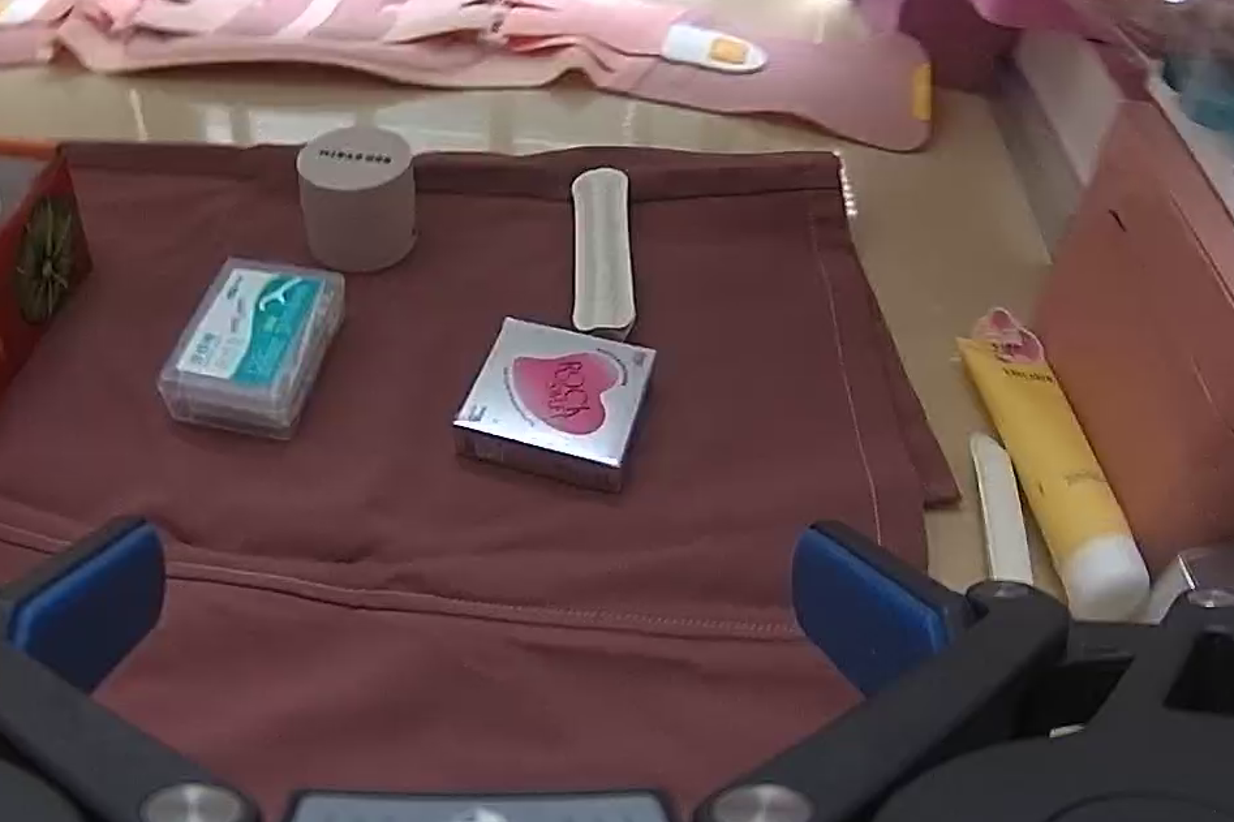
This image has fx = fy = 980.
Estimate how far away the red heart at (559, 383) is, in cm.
40.0
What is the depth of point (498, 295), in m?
0.449
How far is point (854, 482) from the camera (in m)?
0.360
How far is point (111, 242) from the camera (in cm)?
47.4
